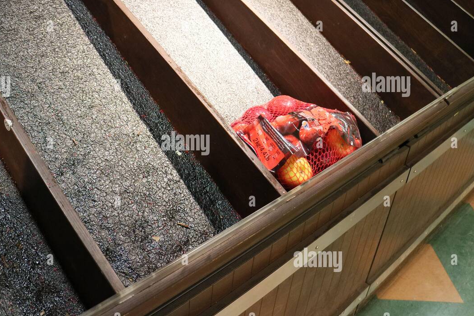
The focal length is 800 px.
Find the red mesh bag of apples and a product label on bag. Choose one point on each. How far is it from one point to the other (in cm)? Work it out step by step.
Red mesh bag of apples: at (298, 138), depth ≈ 170.3 cm
Product label on bag: at (267, 143), depth ≈ 169.1 cm
Gap across the image ≈ 6.8 cm
Depth gap = 170.3 - 169.1 = 1.2 cm
Distance = √(gap across the image² + depth gap²) = √(6.8² + 1.2²) = 6.9 cm
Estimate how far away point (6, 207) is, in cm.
150.9
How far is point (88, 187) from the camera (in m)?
1.58
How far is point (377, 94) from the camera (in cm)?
207.1
